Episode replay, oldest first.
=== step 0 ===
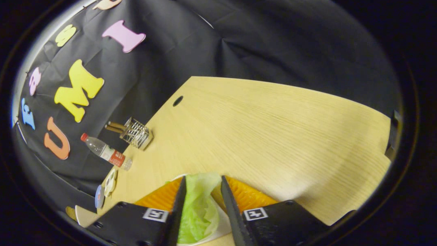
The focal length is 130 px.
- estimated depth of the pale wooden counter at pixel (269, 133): 16.9 centimetres.
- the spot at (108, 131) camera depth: 60.5 centimetres.
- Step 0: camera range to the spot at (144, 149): 40.1 centimetres.
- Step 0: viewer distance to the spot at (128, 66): 54.7 centimetres.
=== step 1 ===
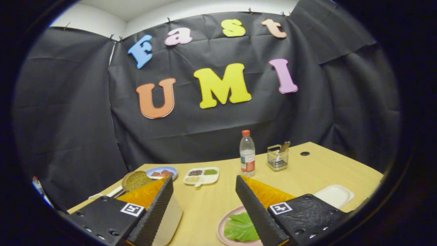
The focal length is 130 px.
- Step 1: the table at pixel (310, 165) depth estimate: 45.6 centimetres.
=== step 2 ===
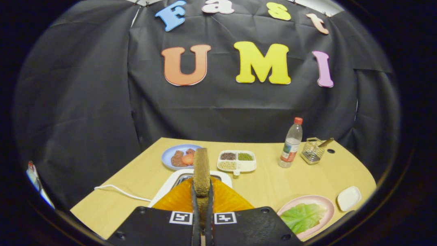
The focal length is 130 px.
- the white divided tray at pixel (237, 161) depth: 52.8 centimetres.
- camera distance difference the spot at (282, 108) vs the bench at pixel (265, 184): 39.3 centimetres.
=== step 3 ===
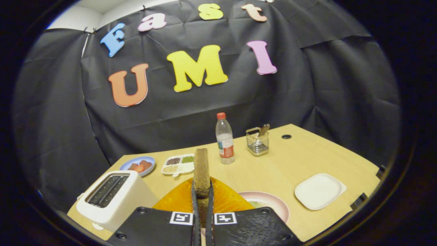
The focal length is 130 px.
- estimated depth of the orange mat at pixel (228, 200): 9.1 centimetres.
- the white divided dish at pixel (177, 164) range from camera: 54.3 centimetres.
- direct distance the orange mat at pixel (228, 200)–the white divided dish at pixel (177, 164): 51.0 centimetres.
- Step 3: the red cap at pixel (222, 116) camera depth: 48.2 centimetres.
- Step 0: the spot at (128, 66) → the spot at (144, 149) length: 56.4 centimetres.
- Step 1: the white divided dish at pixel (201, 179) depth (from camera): 53.6 centimetres.
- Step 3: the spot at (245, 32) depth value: 74.5 centimetres.
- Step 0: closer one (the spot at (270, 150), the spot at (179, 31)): The spot at (270, 150).
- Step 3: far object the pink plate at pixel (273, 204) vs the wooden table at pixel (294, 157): The wooden table.
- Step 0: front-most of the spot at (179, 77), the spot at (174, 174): The spot at (174, 174).
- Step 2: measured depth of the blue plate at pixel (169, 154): 58.0 centimetres.
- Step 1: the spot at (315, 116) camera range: 84.3 centimetres.
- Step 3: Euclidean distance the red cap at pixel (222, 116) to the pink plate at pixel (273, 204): 37.8 centimetres.
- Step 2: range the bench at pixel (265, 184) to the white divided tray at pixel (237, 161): 17.6 centimetres.
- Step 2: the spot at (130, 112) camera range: 72.1 centimetres.
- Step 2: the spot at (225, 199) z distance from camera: 9.3 centimetres.
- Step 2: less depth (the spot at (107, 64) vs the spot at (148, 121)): The spot at (107, 64).
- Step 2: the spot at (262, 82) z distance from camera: 74.8 centimetres.
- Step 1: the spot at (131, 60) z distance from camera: 81.0 centimetres.
